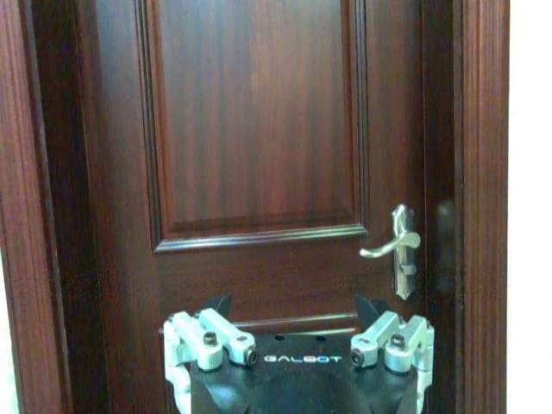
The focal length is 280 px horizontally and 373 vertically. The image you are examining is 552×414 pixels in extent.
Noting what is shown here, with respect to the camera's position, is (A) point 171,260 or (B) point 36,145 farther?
(A) point 171,260

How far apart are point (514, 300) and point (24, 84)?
33.54 inches

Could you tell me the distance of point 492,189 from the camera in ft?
1.481

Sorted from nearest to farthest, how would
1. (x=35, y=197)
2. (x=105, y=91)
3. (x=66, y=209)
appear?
(x=35, y=197)
(x=66, y=209)
(x=105, y=91)

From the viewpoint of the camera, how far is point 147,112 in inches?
21.75

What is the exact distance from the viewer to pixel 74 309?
49.8cm

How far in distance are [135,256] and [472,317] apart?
0.622 metres

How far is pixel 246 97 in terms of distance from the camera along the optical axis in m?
0.555

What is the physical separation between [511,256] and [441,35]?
312 mm

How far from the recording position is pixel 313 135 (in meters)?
0.560

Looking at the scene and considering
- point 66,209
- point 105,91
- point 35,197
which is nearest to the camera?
point 35,197

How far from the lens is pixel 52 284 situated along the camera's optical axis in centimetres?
46.5

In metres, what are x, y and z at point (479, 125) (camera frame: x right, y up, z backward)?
(0.324, 0.102, -0.450)

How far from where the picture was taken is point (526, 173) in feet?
1.548

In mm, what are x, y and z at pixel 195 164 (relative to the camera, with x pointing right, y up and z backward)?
(-167, 68, -561)

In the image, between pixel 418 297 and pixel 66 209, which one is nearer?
pixel 66 209

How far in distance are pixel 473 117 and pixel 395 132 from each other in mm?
136

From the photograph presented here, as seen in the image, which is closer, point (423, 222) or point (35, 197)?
point (35, 197)

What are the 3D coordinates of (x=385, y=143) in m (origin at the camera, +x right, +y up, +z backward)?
(0.214, 0.100, -0.561)

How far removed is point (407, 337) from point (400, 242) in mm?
420

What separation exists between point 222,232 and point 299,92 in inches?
10.24

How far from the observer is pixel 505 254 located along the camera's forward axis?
0.451 meters

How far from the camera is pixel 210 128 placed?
557mm
